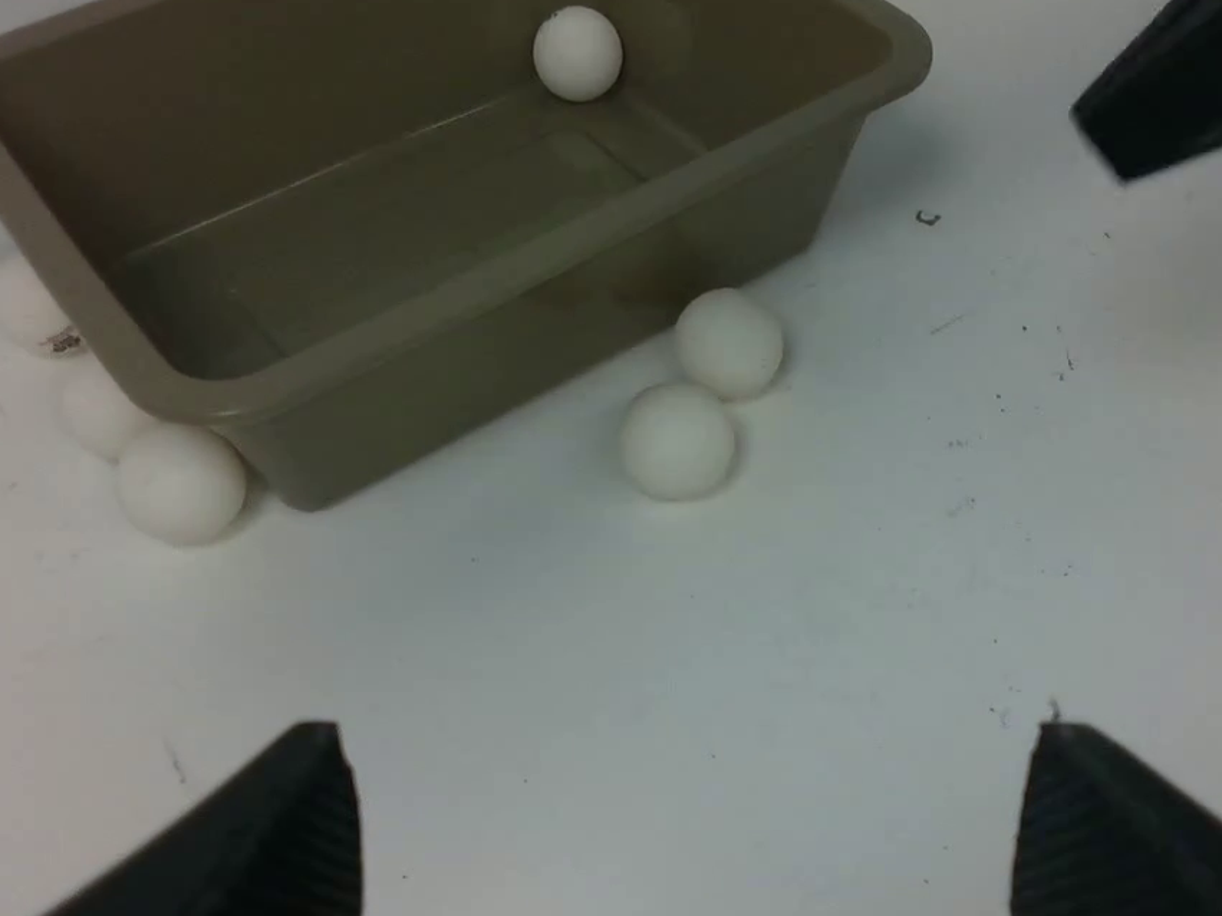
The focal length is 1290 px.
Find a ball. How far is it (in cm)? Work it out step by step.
Location: (677, 425)
Edge pixels: (678, 384), (678, 500)
Size in pixels = 500 − 384 = 116 px
Actual size ≈ 3.9 cm
Depth = focal length × actual size ÷ size in pixels = 1290 × 3.9 ÷ 116 = 43.4 cm
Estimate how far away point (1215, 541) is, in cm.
44.4
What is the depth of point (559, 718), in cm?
39.6
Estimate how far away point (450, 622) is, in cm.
41.9
